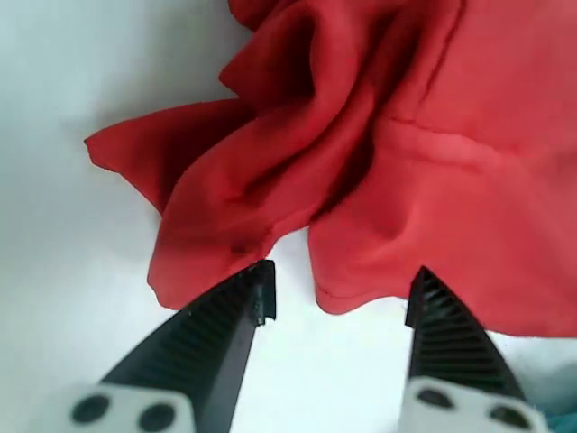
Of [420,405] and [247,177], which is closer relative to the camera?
[420,405]

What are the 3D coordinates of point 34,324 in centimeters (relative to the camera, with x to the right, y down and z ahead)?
(-10.4, 4.3, 16.2)

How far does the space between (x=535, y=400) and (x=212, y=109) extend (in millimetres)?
200

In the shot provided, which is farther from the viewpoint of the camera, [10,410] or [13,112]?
[10,410]

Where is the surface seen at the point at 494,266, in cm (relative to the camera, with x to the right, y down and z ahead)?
(8.3, 2.1, 17.0)

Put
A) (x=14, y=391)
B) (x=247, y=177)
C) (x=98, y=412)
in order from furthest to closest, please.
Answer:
1. (x=14, y=391)
2. (x=247, y=177)
3. (x=98, y=412)

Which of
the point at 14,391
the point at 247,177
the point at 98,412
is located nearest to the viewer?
the point at 98,412

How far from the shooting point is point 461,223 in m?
0.16

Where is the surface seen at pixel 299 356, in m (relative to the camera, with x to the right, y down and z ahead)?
(0.001, 0.061, 0.178)

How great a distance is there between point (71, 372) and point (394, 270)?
0.14m

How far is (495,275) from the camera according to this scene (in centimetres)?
17.2

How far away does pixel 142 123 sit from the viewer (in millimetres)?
142

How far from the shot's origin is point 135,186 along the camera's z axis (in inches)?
5.85

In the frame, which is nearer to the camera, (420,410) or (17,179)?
(420,410)

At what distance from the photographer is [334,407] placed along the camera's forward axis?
0.19 metres

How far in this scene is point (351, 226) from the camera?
15.2cm

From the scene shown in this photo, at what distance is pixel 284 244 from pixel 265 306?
0.04 m

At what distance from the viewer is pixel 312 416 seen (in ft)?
0.61

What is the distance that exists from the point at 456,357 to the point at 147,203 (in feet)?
0.39

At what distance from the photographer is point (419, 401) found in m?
0.07

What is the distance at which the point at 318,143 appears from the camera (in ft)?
0.44

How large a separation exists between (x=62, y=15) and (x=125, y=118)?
0.124ft
